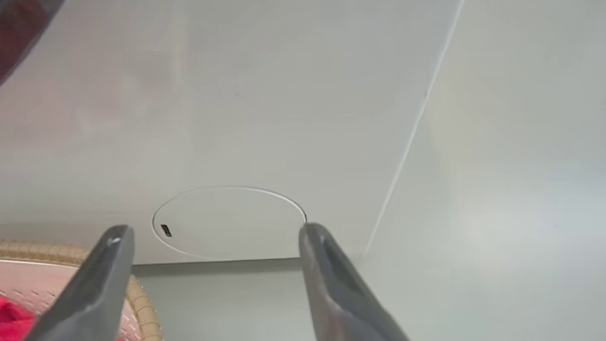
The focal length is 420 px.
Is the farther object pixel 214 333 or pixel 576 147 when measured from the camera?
pixel 576 147

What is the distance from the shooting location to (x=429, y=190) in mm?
433

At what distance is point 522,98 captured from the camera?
514mm

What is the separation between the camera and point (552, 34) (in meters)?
0.59

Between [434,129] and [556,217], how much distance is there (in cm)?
14.3

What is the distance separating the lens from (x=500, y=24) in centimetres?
60.3

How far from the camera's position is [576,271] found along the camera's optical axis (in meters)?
0.38

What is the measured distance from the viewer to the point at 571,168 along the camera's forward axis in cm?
45.1

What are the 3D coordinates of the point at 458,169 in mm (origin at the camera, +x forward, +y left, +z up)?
(450, -150, 0)

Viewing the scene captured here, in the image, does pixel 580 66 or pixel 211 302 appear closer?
pixel 211 302

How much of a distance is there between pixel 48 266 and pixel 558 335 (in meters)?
0.38

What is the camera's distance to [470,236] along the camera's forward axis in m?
0.40

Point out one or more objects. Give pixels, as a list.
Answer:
- round cover [229, 222]

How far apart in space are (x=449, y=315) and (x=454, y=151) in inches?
7.05

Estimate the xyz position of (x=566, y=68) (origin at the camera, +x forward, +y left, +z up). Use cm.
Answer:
(54.6, -29.3, 11.2)

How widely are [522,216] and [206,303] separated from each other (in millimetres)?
294

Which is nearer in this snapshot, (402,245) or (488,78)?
(402,245)

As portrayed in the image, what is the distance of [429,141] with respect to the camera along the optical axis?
0.47 m
